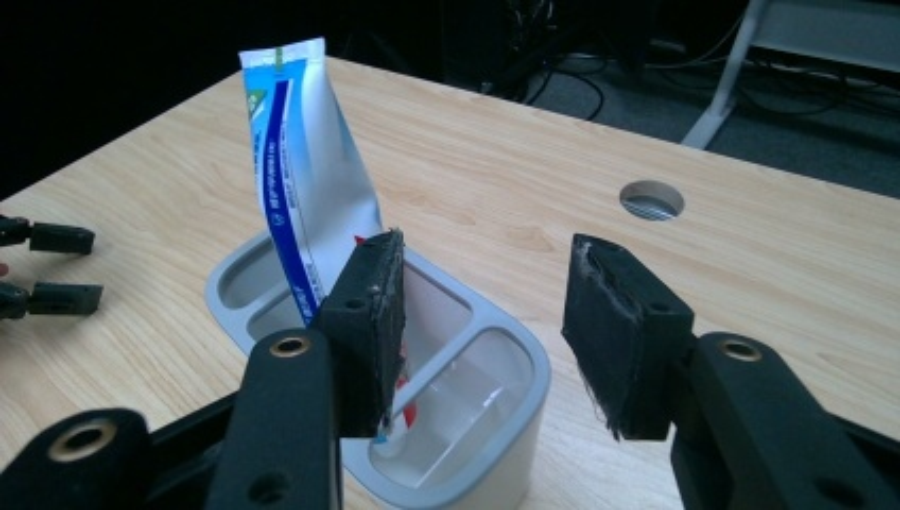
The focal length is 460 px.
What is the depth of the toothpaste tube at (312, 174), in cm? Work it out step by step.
Real size ≈ 3.7 cm
Opposite edges: (260, 192), (358, 159)
Apparent size = sqrt((358 - 260)^2 + (192 - 159)^2) = 103 px
Distance from the camera = focal length * real size / apparent size = 460 * 3.7 / 103 = 16.5 cm
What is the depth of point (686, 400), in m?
0.071
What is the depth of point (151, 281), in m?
0.367
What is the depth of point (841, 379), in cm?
25.9
